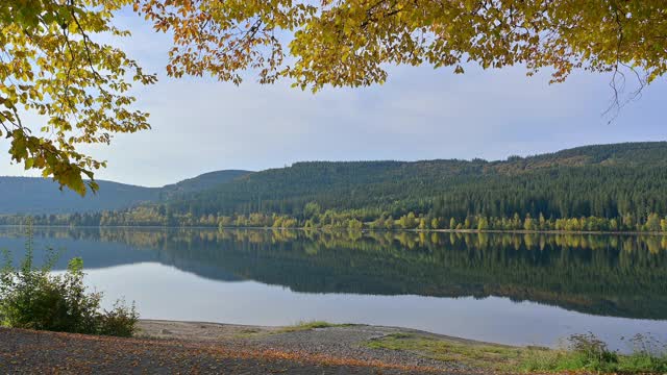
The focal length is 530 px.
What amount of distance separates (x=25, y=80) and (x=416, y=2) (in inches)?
242

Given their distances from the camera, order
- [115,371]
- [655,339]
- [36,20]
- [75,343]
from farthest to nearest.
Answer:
1. [655,339]
2. [75,343]
3. [115,371]
4. [36,20]

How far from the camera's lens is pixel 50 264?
1681 centimetres

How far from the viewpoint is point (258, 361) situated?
1023cm

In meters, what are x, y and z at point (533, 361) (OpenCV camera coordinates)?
(5.66, 4.95, 15.13)

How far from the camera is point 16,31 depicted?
828 centimetres

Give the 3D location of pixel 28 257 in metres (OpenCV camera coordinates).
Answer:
(-9.17, 2.12, 16.06)

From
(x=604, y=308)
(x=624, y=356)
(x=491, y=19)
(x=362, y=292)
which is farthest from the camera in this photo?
(x=362, y=292)

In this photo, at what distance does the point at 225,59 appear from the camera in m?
9.59

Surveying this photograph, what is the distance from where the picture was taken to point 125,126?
33.3 feet

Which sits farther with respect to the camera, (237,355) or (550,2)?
(237,355)

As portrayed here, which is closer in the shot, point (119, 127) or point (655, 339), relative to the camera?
point (119, 127)

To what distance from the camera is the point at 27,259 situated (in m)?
15.9

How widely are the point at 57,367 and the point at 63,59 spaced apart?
5.36m

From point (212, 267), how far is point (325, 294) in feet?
97.2

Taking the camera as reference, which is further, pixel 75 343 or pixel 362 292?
pixel 362 292

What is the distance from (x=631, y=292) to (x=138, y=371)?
43264 mm

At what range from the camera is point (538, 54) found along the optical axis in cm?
1096

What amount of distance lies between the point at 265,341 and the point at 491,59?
14.5 m

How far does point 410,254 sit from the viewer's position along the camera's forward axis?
79.4 meters

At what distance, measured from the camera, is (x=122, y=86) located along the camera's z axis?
33.1ft

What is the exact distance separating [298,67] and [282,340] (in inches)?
560

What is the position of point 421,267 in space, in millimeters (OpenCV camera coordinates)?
(10377, 9394, 62906)
